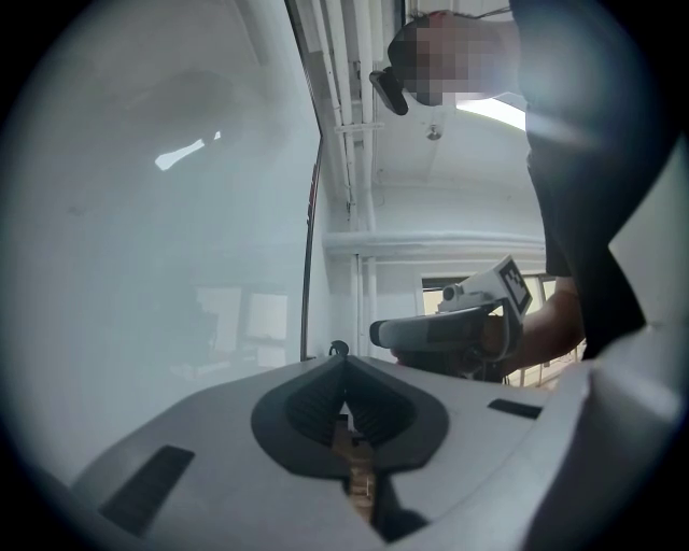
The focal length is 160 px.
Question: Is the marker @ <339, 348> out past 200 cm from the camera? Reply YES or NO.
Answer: NO.

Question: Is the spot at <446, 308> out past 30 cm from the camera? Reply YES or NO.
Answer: NO.

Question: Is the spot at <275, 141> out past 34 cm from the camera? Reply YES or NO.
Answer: NO.

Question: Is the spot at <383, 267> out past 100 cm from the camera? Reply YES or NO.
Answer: YES.

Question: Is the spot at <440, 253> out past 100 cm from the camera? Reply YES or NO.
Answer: YES.

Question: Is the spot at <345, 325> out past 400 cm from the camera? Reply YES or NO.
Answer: NO.

